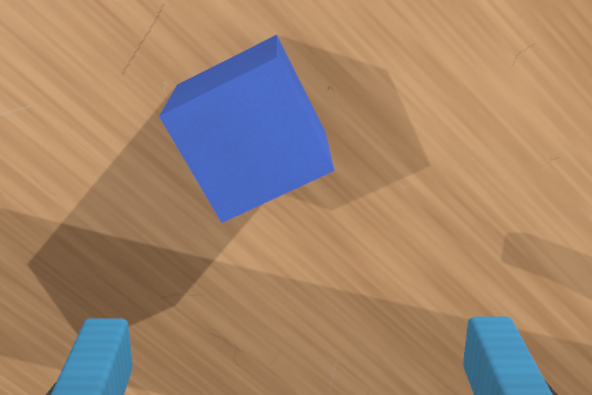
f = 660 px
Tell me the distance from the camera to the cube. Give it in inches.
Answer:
7.8 inches
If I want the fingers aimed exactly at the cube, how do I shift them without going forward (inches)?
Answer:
0.5 inches to the left, then 0.5 inches up
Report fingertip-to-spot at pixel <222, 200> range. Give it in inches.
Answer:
3.3 inches
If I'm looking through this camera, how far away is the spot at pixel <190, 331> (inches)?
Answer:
10.5 inches
